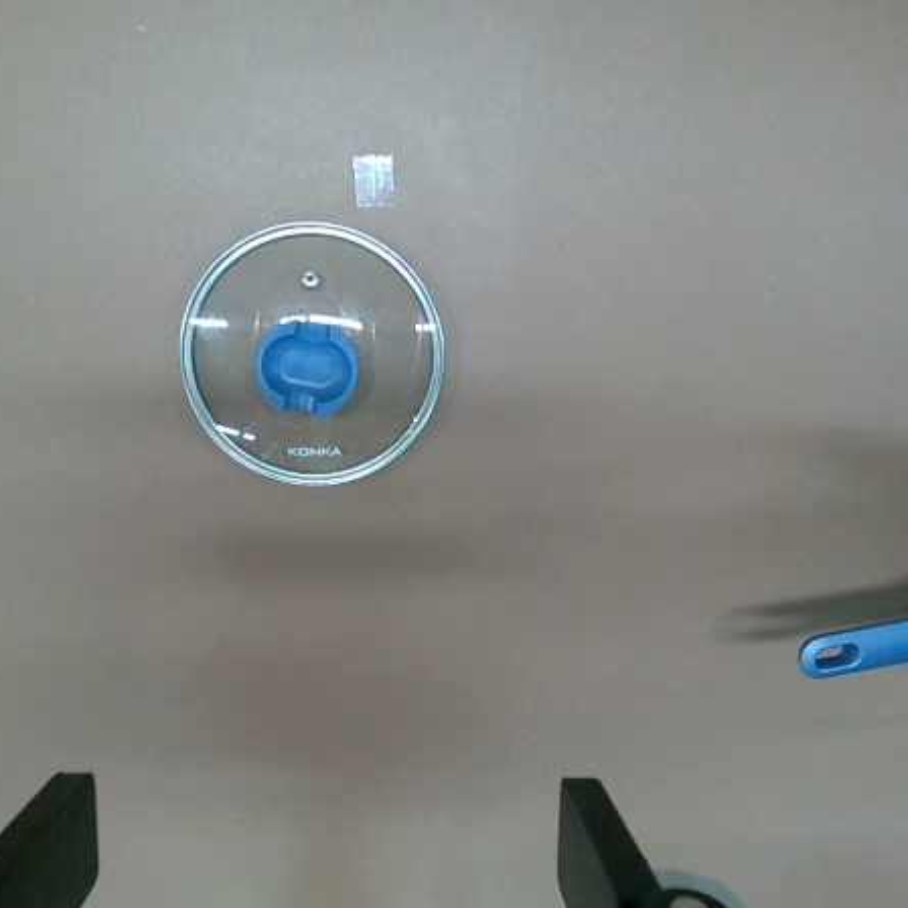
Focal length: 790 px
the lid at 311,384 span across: 0.169 m.
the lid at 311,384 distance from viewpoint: 0.488 m.
